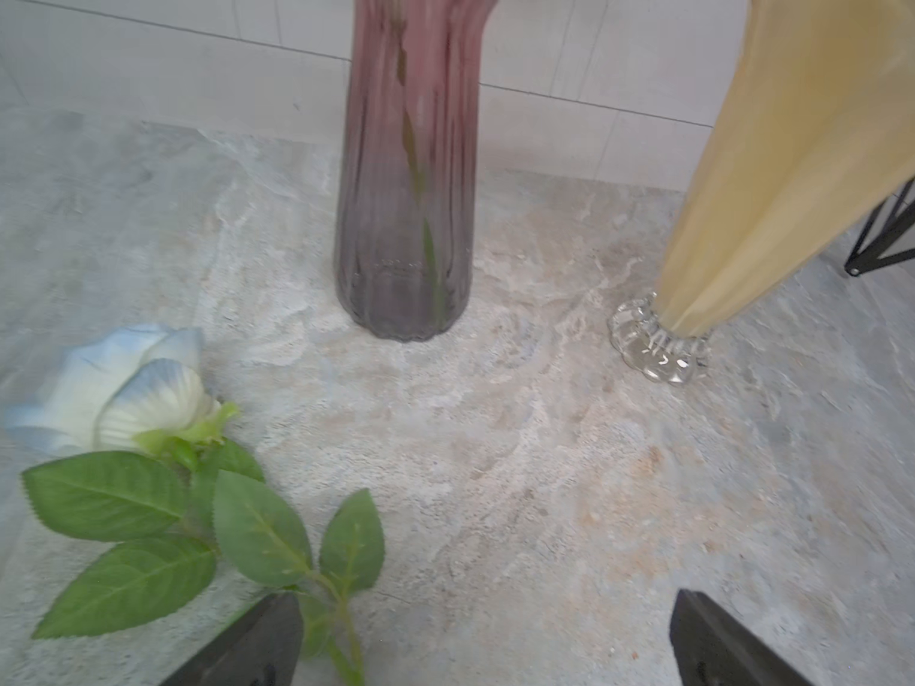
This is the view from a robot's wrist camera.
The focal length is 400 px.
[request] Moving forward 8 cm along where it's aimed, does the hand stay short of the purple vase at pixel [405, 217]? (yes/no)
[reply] Yes
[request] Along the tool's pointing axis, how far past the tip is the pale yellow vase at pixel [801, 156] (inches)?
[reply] Roughly 6.2 in
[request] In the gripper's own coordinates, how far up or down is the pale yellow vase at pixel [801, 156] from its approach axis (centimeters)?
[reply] Up 8.8 cm
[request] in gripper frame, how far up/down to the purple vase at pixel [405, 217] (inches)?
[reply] Up 2.3 in
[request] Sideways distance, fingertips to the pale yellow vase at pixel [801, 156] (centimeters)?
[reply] Right 15.2 cm
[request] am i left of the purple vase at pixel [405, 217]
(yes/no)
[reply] No
